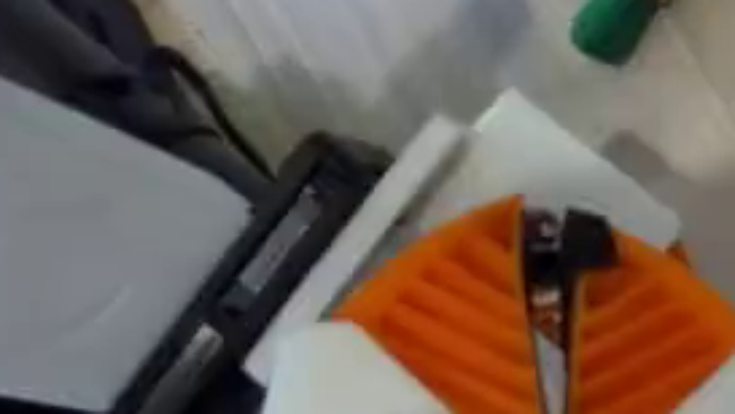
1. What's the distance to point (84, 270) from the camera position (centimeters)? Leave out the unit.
20.6
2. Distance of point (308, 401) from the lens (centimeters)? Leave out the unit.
15.0
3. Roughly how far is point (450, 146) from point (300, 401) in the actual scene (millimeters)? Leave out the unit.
83
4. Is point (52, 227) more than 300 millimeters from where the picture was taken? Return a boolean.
False
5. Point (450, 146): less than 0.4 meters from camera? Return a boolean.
True
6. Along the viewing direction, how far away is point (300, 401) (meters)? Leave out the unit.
0.150
